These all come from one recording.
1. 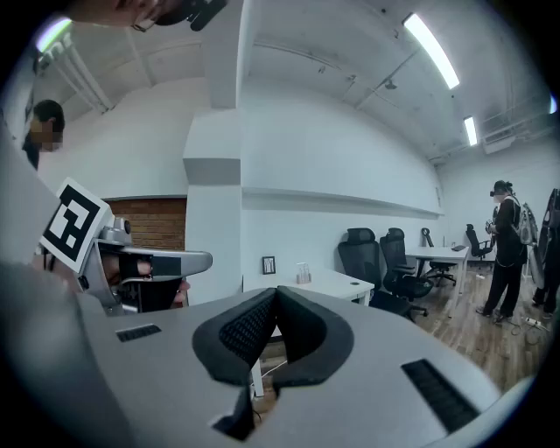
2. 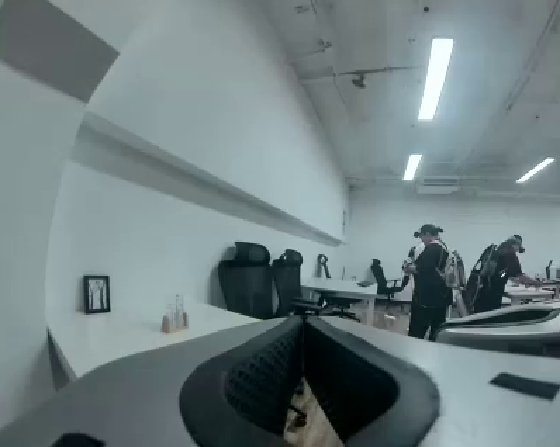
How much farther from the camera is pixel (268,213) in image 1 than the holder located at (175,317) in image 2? 0.449 m.
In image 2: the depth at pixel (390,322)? 3.409 m.
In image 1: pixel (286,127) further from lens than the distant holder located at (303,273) Yes.
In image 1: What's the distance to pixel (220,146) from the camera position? 0.813 m.
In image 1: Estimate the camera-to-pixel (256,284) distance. 0.834 m.
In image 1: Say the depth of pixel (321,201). 1.339 m.
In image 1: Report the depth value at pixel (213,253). 0.870 m.
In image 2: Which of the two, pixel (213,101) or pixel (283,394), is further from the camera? Pixel (213,101).
